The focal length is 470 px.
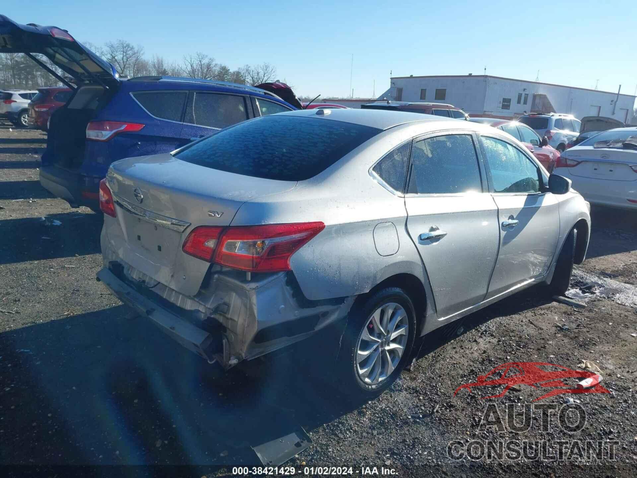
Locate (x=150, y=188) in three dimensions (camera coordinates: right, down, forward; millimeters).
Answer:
(-956, -290, 2693)

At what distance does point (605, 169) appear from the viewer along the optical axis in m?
7.60

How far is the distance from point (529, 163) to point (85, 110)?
516 centimetres

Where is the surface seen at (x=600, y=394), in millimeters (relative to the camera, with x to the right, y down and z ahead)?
(1993, 1103, 3344)

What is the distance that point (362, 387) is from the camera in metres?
2.92

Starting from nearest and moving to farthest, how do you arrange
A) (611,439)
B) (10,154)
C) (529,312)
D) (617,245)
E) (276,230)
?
(276,230)
(611,439)
(529,312)
(617,245)
(10,154)

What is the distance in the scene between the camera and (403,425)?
2.86 meters

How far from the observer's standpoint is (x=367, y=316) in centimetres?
276

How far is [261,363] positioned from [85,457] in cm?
99

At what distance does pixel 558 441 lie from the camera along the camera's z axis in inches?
112

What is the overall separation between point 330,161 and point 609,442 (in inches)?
94.0

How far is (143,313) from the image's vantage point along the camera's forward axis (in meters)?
2.74

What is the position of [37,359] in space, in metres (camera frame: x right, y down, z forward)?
(-1.89, 0.81, 3.17)

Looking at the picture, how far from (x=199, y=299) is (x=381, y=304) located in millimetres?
1074

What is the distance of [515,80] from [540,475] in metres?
41.5

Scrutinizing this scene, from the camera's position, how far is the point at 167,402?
2.87 meters

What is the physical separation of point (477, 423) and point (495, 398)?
14.0 inches

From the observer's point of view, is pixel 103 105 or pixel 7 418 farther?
pixel 103 105

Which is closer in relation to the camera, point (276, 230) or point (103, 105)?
point (276, 230)

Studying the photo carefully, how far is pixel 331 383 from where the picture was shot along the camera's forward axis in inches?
113

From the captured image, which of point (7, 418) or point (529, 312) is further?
point (529, 312)

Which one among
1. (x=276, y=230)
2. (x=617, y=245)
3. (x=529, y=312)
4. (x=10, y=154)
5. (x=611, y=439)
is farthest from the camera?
(x=10, y=154)

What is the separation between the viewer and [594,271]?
5961 mm
